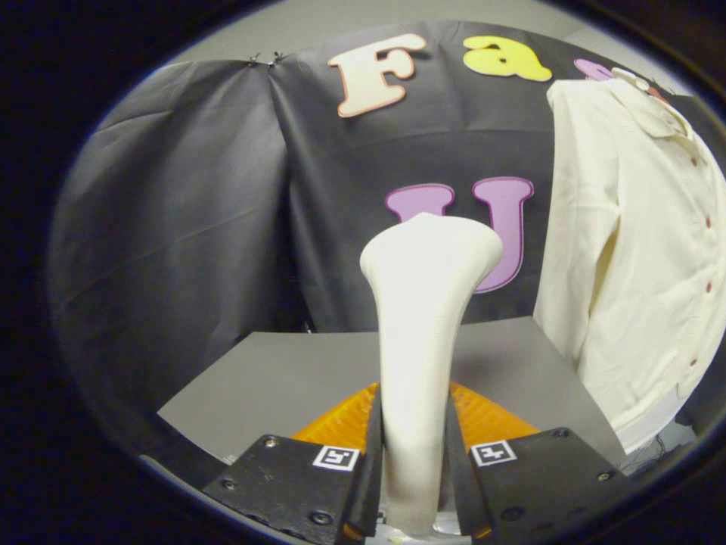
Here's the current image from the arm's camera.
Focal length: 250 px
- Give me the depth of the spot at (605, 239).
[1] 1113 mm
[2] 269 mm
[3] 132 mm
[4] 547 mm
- 3
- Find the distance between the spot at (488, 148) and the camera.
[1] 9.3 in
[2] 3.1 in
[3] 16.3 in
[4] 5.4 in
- 3
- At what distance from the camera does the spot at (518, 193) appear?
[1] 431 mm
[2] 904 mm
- 1
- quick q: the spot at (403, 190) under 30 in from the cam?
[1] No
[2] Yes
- 2
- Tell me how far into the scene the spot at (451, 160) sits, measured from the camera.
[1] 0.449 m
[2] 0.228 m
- 1
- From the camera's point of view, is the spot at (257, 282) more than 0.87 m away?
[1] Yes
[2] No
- 2
